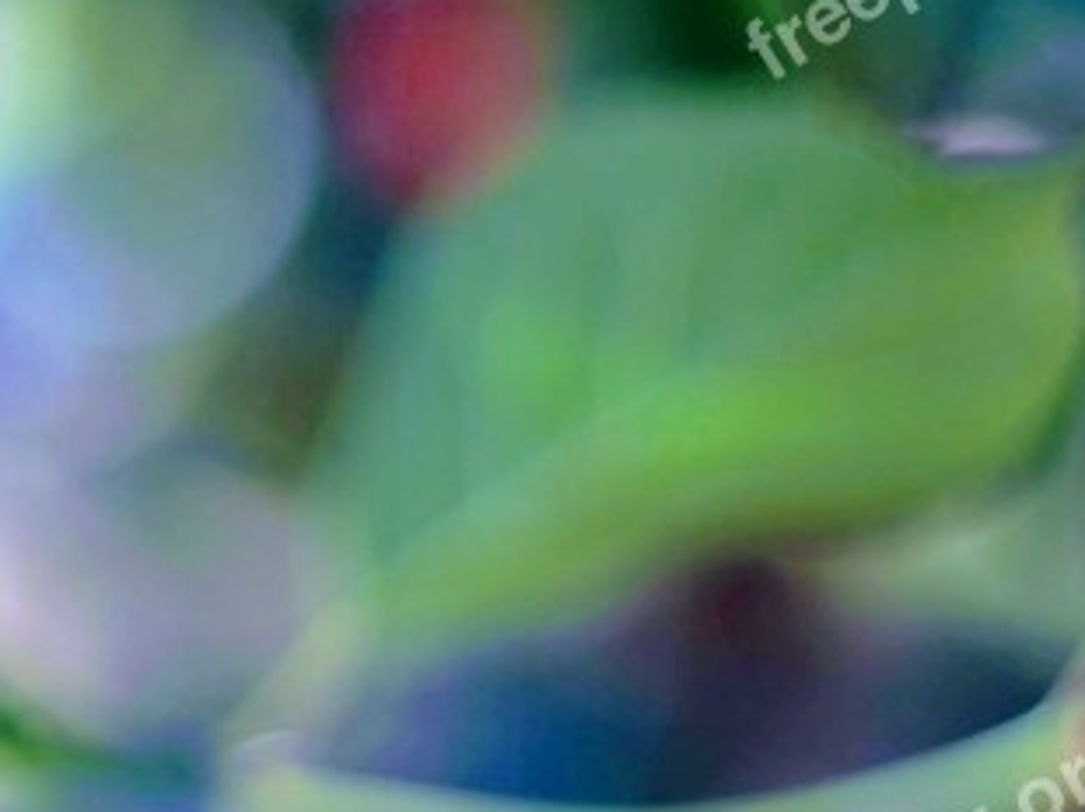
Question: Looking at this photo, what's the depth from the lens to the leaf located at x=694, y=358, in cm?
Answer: 34.6 cm

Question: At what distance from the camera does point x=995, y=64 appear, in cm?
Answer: 38.0 cm

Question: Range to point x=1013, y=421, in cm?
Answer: 33.6 cm

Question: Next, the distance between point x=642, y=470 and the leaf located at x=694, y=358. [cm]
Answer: 0.9 cm

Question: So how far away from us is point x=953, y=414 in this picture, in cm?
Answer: 33.7 cm

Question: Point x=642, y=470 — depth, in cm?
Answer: 34.7 cm

